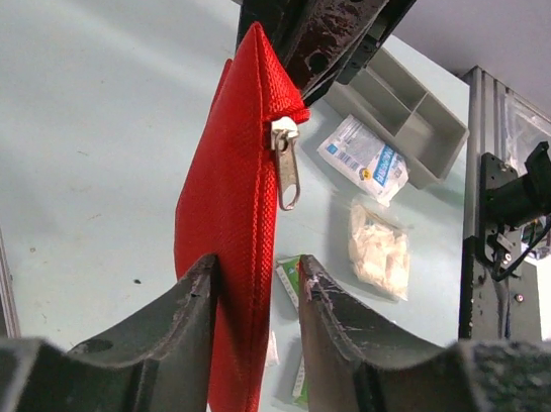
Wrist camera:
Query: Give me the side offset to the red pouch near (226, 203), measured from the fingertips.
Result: 10 millimeters to the left
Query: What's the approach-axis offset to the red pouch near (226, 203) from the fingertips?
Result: About 10 millimeters
